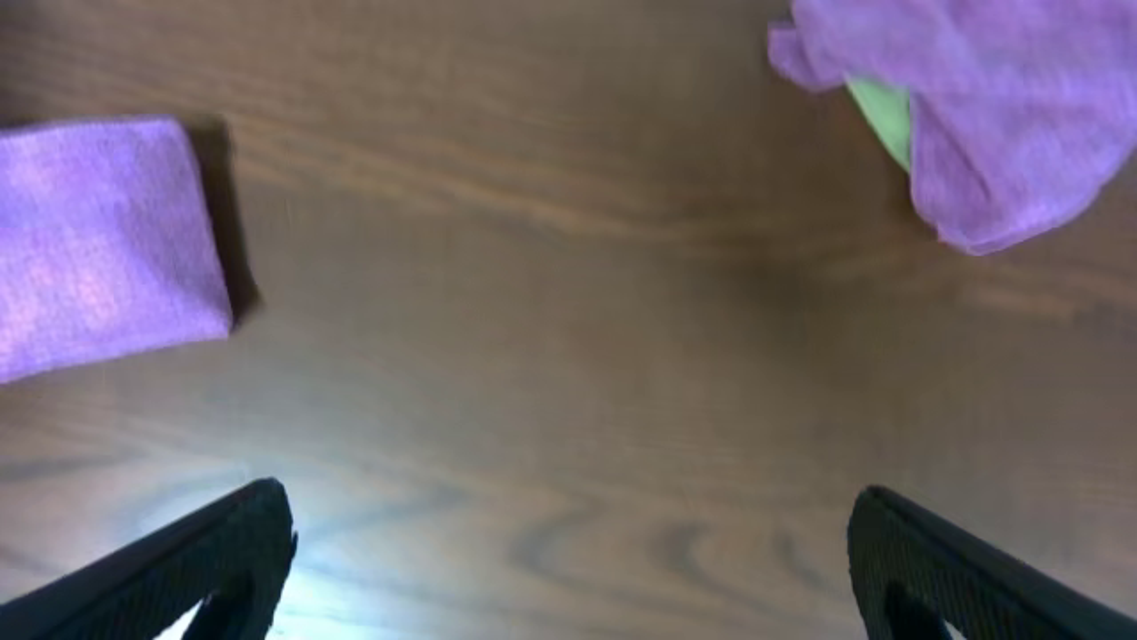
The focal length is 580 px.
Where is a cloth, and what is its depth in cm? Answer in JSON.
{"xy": [112, 283], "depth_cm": 31.0}
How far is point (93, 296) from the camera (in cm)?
30.8
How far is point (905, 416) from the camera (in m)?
0.407
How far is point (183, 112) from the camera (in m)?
0.375
